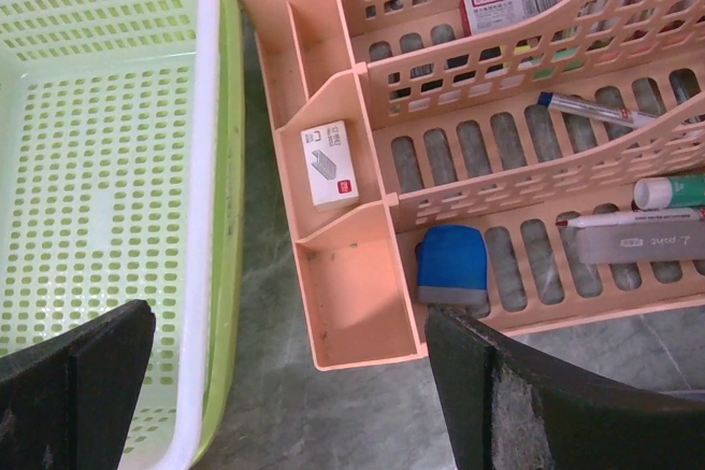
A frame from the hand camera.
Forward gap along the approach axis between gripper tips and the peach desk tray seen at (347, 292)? 113 millimeters
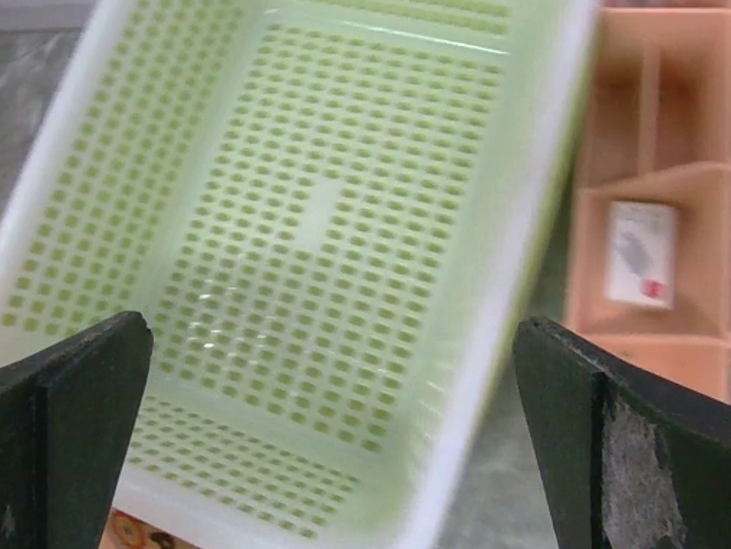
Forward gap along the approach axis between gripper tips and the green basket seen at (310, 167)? 229 millimeters
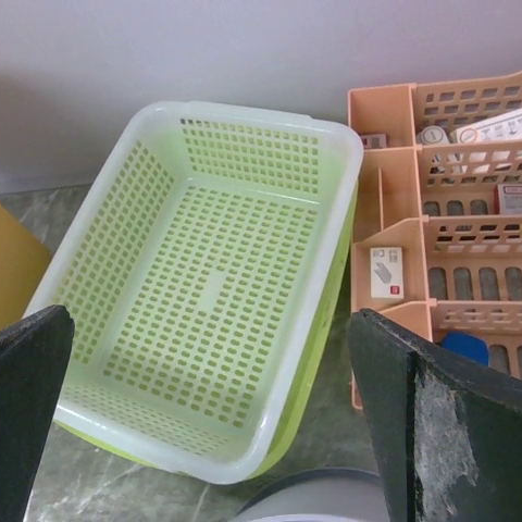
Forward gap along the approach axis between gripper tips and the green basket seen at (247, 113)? 357 millimeters
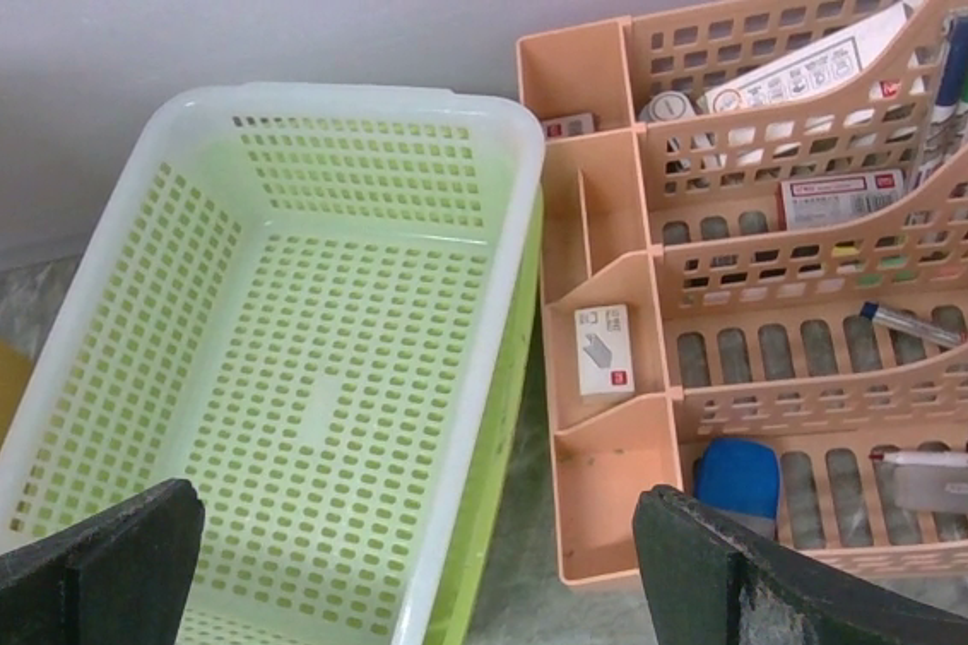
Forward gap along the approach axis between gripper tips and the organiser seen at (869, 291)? 248 millimeters
